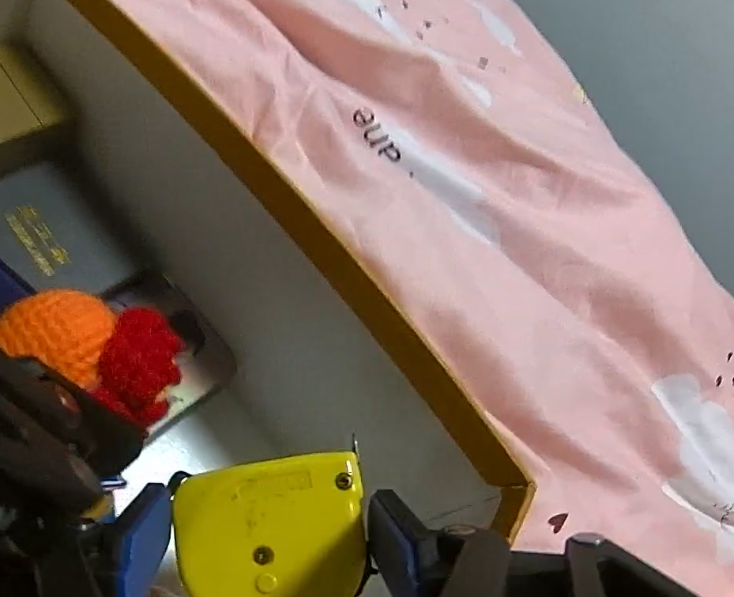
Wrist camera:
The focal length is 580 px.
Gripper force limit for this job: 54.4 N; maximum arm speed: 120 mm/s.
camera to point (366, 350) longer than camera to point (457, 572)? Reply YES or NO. YES.
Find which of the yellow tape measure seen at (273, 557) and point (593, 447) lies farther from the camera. Point (593, 447).
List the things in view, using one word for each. gripper, tape, crochet, drawer, fabric
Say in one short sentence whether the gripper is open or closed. The gripper is closed around an object.
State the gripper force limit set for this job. 54.4 N
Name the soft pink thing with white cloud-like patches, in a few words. a printed pink cloth
